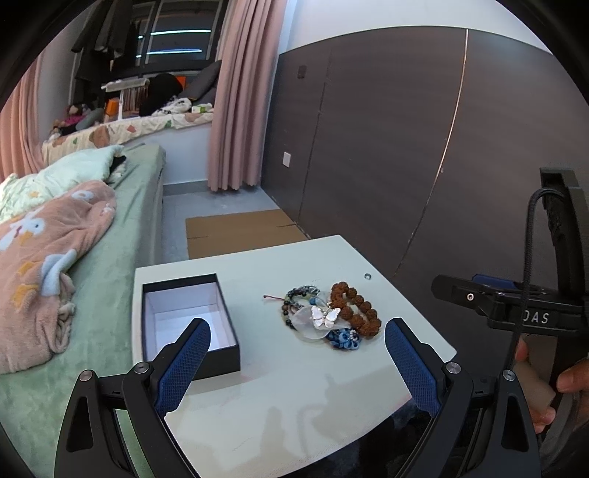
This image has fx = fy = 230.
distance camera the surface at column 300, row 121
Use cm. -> 117.3 cm
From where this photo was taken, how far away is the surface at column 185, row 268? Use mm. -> 357 mm
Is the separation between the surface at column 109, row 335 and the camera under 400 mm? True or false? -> True
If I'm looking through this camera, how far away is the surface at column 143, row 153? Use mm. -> 981 mm
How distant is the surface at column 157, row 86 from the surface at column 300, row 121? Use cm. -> 129.7 cm
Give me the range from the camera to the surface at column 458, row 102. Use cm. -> 42.7 cm
